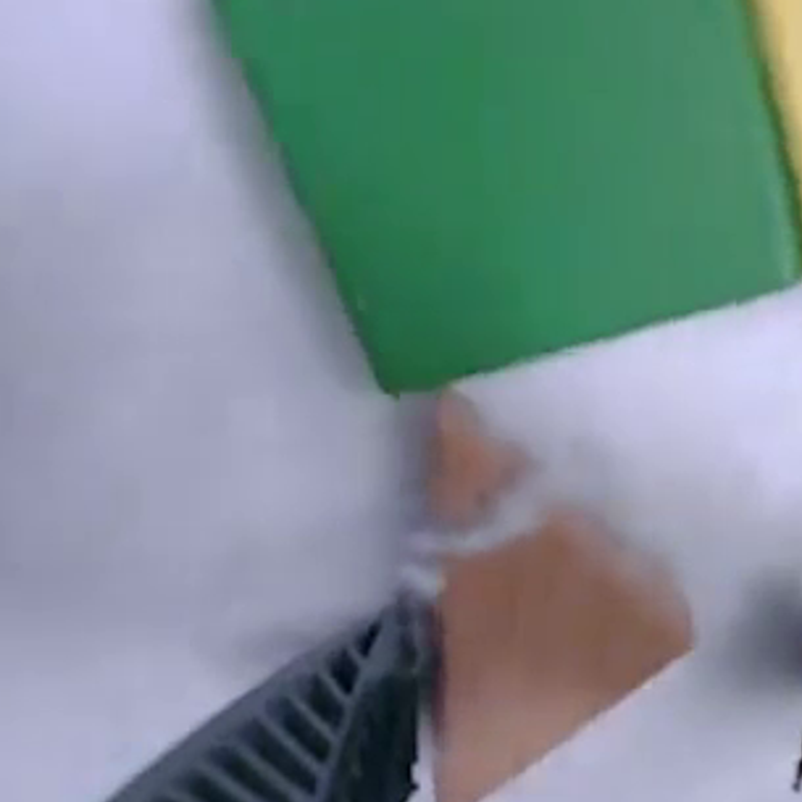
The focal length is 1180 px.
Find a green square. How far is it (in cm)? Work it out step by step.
Location: (503, 69)
Opposite edges: (295, 186), (751, 33)
Size in the image = sqrt((751 - 295)^2 + (186 - 33)^2) = 481 px
Physical size: about 3.5 cm
Distance from the camera = focal length * physical size / size in the image = 1180 * 3.5 / 481 = 8.6 cm
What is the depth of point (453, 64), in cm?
8.5
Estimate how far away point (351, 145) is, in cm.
8.8
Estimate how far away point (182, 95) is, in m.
0.095
